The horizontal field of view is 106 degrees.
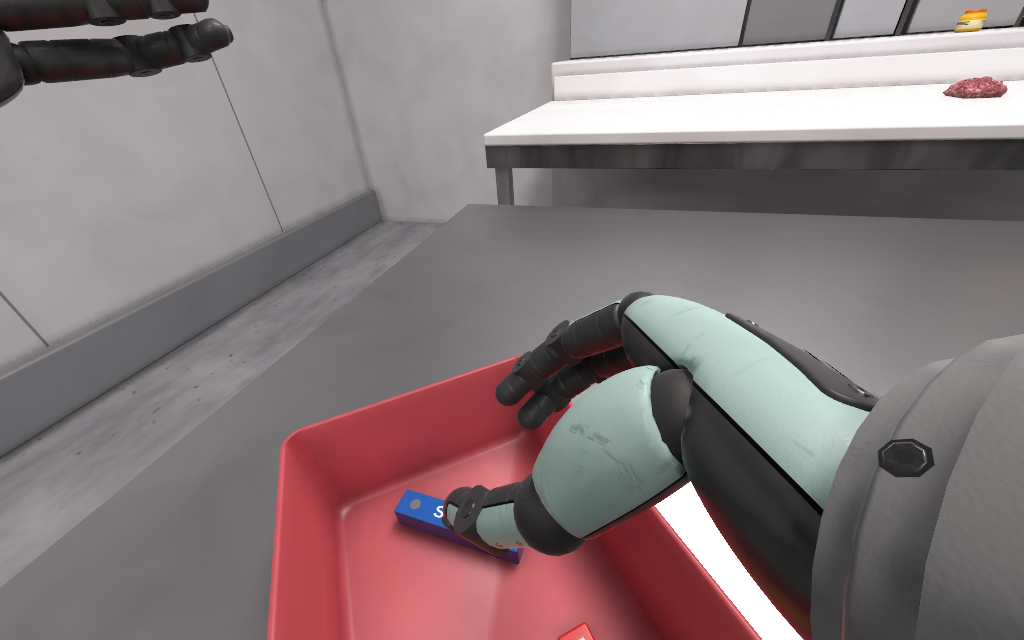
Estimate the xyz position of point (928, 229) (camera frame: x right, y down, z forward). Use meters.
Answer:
(0.749, -0.163, 0.704)

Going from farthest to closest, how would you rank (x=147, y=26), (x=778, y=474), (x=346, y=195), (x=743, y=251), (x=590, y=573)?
(x=346, y=195), (x=147, y=26), (x=743, y=251), (x=590, y=573), (x=778, y=474)

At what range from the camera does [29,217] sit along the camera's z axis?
53.78 inches

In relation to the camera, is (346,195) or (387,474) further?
(346,195)

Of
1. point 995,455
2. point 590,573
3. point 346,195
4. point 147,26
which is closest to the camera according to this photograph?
point 995,455

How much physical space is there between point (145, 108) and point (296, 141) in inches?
30.94

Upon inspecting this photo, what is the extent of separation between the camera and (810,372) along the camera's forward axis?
6.1cm

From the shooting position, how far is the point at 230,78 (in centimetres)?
195.9

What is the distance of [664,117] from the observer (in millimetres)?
1100

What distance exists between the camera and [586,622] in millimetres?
247

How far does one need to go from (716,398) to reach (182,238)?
94.64 inches

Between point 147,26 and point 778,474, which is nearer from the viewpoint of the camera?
point 778,474

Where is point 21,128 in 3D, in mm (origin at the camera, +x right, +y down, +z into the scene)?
(-1662, -649, 1326)

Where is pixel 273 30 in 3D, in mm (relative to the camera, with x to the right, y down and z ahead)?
(-1310, -1590, 2148)

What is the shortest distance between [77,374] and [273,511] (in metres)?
1.87

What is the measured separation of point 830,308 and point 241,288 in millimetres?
2442

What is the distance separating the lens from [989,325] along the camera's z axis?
18.52 inches

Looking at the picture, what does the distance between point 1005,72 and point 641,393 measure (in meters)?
2.15

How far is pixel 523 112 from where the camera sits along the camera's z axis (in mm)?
2430

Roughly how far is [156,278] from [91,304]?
0.815 feet

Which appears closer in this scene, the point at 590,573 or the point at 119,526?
the point at 590,573

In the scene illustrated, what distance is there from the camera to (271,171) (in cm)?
223.3

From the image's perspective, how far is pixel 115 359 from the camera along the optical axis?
1603mm
